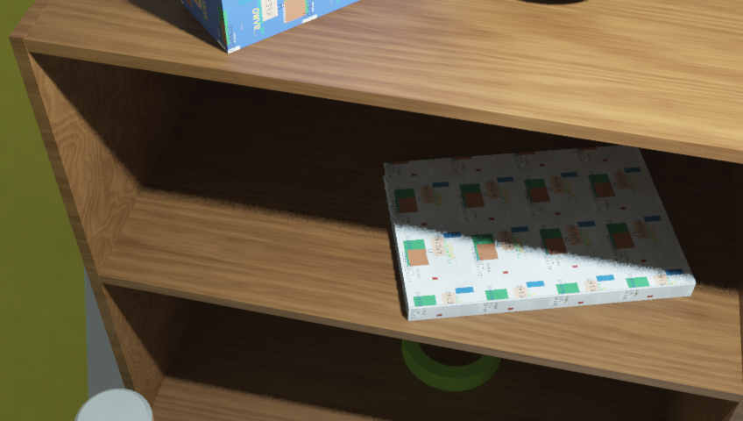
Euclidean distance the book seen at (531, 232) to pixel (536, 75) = 23 centimeters
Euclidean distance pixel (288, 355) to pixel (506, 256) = 32 centimeters
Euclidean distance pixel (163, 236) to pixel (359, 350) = 29 centimeters
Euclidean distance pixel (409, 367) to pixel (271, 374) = 14 centimeters
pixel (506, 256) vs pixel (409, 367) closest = pixel (506, 256)
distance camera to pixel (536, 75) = 58 centimeters
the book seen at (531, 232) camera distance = 78 centimeters
